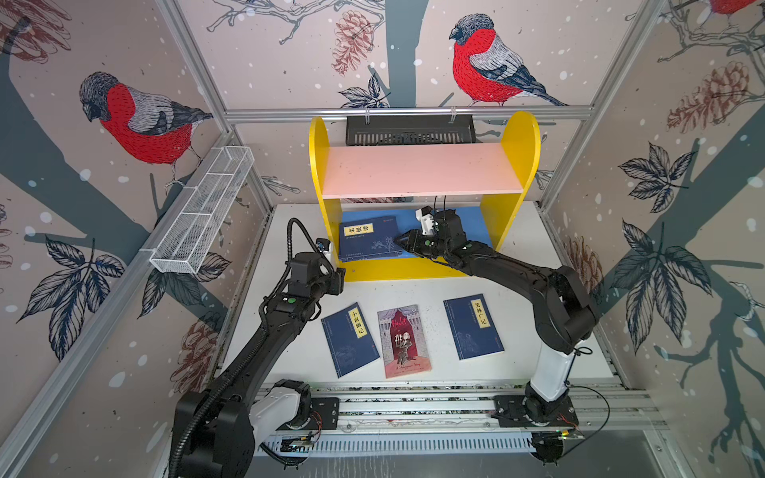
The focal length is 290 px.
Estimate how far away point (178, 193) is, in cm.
75.8
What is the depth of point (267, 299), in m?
0.613
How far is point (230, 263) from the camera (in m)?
1.008
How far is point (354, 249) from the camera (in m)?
0.893
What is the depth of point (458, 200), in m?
1.251
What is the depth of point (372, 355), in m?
0.828
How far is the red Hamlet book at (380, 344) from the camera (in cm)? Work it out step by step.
Physical span ≈ 19.4 cm
Endpoints: (376, 311), (385, 378)
Span in the image = √((385 - 376)² + (378 - 311)²) = 68 px
Distance from the camera = focal length · physical span / span in the image = 290 · 19.4 / 68 = 82.7 cm
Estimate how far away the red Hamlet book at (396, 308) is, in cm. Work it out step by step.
Physical span ≈ 13.2 cm
Endpoints: (376, 311), (417, 304)
Span in the image = √((417 - 376)² + (311 - 304)²) = 42 px
Distance from the camera = focal length · physical span / span in the image = 290 · 13.2 / 42 = 91.1 cm
